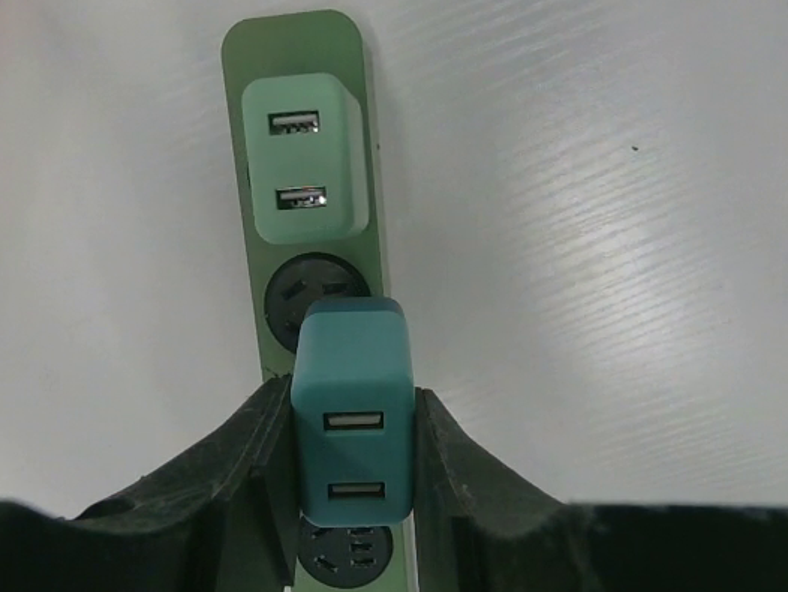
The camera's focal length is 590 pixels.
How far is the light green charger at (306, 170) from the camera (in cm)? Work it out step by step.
Physical size ≈ 3.9 cm
Edge pixels: (298, 76), (313, 243)
Size in pixels = √((313 - 298)² + (243 - 76)²) = 168 px
Depth = focal length · physical size / size in pixels = 590 · 3.9 / 168 = 13.7 cm
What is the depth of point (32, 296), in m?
0.24
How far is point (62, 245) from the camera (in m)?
0.23
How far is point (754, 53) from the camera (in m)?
0.20
